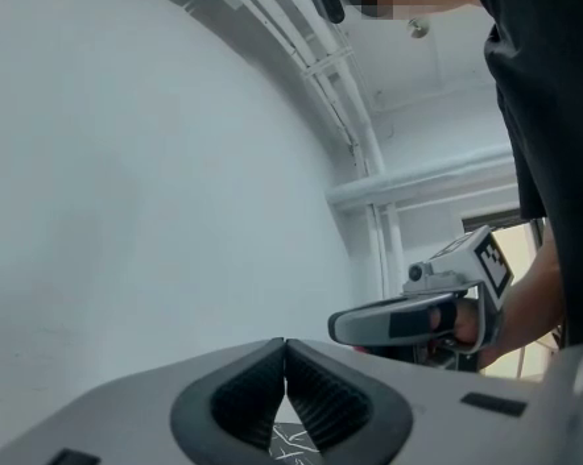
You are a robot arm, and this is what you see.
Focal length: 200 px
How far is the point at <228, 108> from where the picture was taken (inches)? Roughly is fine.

about 37 inches

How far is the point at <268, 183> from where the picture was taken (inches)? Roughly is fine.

about 44 inches

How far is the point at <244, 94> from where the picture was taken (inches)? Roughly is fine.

about 42 inches

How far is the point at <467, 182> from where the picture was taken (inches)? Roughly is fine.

about 54 inches

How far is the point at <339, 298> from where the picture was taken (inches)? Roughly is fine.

about 66 inches

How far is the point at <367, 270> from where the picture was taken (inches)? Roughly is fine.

about 77 inches

